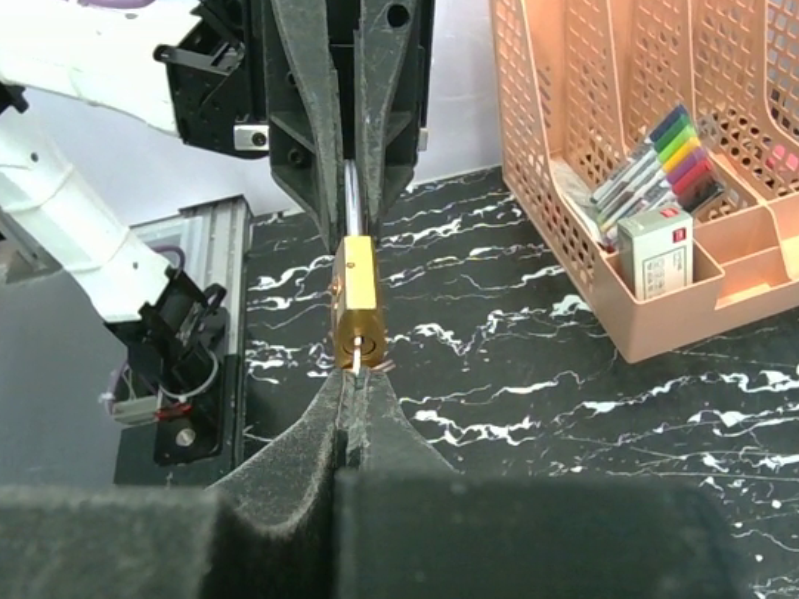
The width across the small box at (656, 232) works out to 6.0 centimeters.
